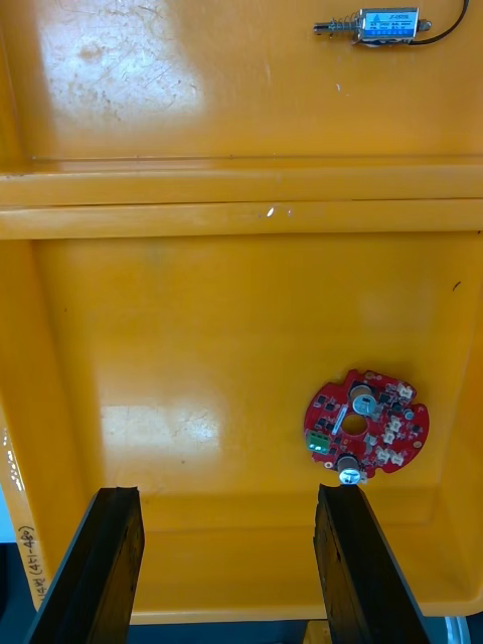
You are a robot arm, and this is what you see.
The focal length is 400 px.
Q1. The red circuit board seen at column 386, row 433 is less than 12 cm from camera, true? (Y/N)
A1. N

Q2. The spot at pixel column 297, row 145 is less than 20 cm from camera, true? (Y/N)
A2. N

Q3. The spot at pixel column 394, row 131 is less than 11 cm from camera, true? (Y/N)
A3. N

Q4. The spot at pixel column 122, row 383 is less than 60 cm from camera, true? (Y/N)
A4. Y

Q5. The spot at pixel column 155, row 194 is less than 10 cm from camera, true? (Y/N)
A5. N

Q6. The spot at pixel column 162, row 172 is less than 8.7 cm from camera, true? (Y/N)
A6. N

